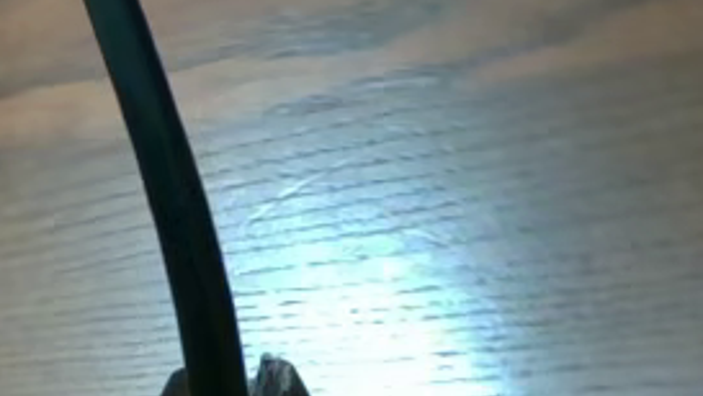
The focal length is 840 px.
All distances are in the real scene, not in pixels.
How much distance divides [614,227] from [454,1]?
6.3 cm

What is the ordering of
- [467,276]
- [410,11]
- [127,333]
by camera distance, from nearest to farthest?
[410,11], [467,276], [127,333]

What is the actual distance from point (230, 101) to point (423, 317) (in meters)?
0.073

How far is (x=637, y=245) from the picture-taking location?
0.665ft

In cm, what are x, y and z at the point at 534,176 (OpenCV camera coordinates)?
(4.1, -0.5, 20.1)

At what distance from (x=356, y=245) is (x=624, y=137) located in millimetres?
66

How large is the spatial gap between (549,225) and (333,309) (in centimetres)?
5.8

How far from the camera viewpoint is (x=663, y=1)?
183mm

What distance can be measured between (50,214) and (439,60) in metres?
0.114

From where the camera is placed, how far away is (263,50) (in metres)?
0.199

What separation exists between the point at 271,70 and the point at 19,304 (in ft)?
0.354

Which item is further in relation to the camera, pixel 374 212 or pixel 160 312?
pixel 160 312

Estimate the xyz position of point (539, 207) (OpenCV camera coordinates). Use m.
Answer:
(0.042, 0.002, 0.203)

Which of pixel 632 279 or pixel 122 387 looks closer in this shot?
pixel 632 279

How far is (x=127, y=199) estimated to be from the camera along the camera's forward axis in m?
0.220

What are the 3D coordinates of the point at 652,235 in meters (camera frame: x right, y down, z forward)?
(0.066, 0.008, 0.202)

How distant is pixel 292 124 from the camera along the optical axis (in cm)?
20.5

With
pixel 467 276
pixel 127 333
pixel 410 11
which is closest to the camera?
pixel 410 11

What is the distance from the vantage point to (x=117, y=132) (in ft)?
0.698

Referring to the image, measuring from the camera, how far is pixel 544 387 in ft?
0.721

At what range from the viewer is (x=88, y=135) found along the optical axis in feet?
0.703

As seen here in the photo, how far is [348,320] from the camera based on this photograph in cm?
22.2

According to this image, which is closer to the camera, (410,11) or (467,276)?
(410,11)
